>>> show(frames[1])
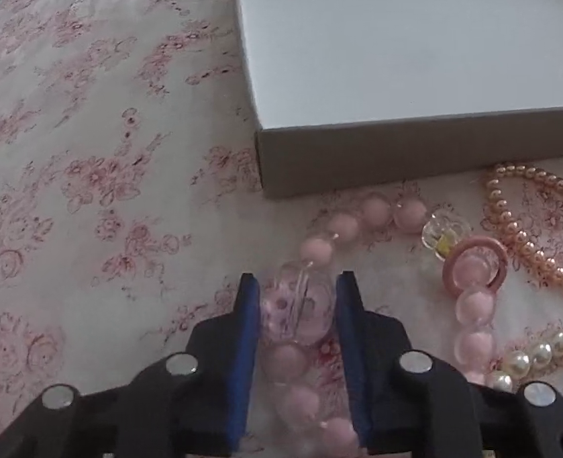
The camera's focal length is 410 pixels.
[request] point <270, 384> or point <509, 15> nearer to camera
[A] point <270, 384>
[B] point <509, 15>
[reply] A
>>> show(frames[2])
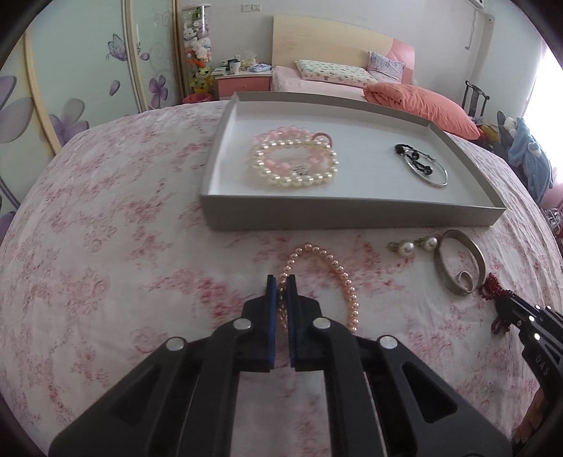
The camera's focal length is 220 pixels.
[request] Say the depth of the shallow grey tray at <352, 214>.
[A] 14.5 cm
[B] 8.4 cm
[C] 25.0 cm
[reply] A
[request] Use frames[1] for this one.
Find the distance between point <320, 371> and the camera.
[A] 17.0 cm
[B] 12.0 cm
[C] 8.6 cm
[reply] B
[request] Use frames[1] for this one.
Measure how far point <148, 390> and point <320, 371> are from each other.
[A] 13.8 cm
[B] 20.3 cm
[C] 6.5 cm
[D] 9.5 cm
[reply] C
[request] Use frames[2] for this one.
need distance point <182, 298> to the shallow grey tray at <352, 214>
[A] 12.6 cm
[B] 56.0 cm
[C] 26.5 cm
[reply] A
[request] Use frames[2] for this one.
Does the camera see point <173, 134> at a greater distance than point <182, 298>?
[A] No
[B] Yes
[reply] B
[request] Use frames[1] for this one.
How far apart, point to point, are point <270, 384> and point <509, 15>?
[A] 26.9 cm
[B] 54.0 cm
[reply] A
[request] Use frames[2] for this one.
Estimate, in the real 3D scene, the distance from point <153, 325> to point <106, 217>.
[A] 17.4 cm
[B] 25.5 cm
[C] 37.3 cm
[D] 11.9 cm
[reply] D
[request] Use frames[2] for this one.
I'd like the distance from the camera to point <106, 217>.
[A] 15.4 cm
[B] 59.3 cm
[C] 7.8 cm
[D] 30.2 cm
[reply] A
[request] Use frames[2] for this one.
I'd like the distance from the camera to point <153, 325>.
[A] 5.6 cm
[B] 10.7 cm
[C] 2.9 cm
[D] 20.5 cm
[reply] B
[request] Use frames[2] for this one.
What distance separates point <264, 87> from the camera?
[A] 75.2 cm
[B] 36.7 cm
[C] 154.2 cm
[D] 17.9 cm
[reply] C
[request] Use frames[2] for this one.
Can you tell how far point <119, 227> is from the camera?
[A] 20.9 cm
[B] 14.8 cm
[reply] B
